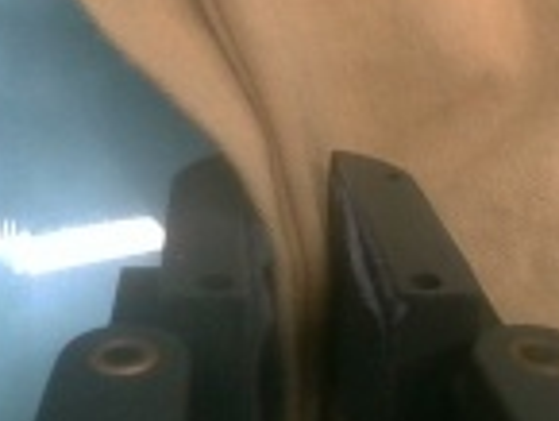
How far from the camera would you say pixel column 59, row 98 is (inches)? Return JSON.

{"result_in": 4.6}

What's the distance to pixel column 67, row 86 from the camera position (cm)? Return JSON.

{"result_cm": 11.7}

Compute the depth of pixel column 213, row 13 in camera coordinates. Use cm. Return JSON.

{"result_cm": 10.0}

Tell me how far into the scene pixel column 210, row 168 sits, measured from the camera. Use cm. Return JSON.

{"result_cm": 10.3}

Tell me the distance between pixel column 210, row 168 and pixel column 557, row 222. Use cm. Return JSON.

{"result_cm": 4.1}

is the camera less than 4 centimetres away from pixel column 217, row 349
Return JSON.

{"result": false}

